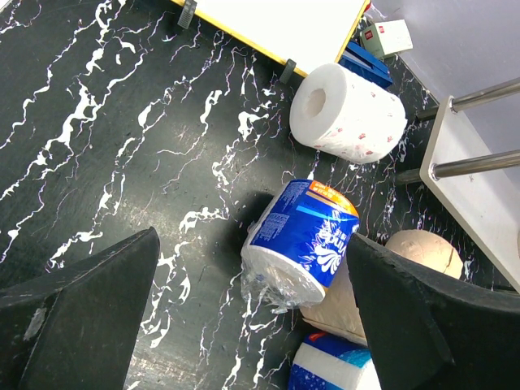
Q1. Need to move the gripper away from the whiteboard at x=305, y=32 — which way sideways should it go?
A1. left

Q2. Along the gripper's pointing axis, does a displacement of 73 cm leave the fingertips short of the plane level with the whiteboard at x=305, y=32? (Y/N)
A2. N

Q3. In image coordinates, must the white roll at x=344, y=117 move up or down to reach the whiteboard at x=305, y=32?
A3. up

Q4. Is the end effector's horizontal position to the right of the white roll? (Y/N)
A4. N

